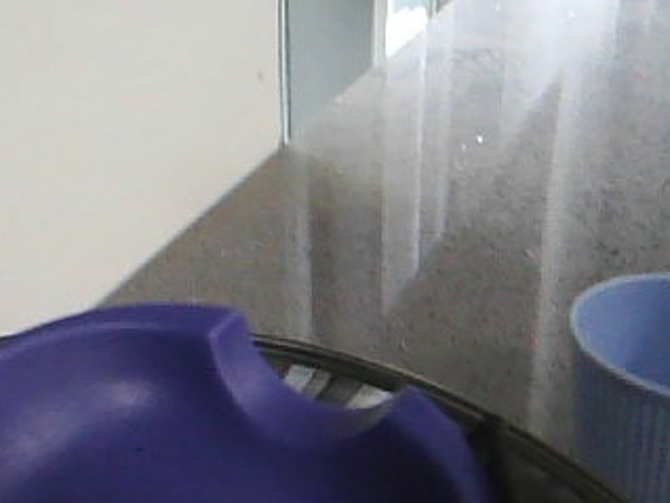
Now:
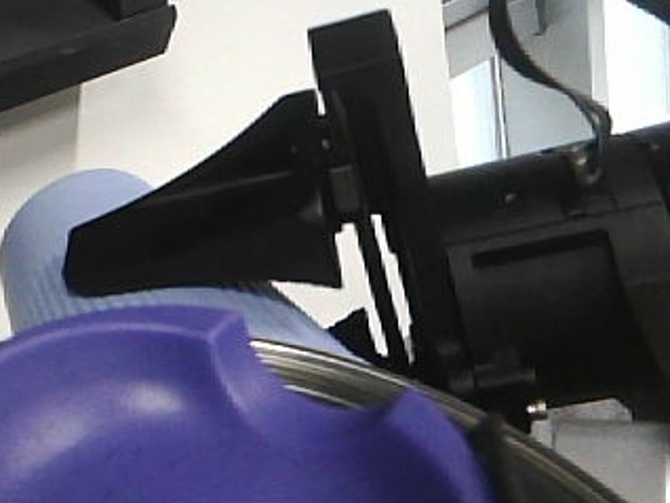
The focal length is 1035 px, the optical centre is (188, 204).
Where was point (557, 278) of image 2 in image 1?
out of view
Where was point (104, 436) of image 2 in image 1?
moved
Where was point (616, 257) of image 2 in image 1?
out of view
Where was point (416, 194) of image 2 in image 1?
moved
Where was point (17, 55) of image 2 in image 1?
out of view
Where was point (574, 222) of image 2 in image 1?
out of view
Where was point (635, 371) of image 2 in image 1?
out of view
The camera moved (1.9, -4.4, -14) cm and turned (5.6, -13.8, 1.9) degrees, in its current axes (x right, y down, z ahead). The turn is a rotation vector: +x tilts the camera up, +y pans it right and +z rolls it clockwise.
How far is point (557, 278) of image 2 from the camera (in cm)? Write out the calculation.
Same point in image 1: out of view, so can't triangulate
Estimated depth: about 23.7 cm
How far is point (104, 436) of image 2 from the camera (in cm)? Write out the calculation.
Same point in image 1: it moved, so can't triangulate
Estimated depth: about 10.1 cm
